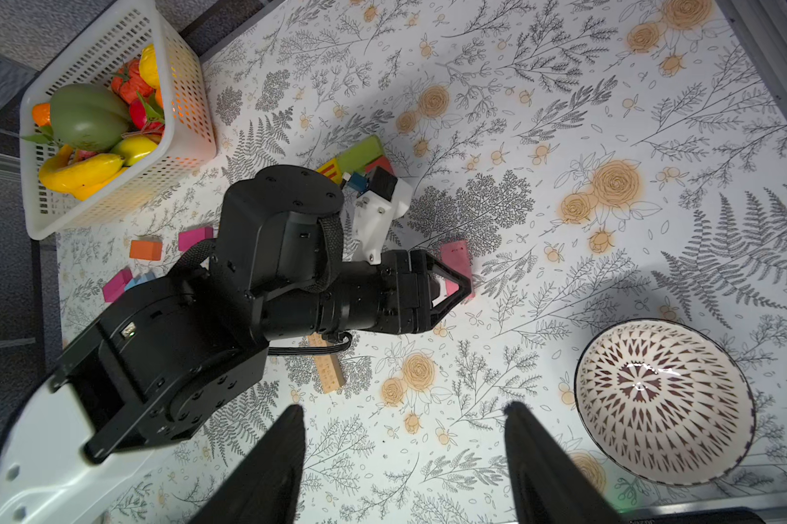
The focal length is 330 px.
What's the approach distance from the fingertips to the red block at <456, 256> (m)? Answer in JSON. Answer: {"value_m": 0.263}
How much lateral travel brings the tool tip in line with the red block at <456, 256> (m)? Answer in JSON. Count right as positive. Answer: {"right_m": 0.061}
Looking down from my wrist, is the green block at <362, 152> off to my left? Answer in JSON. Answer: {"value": true}
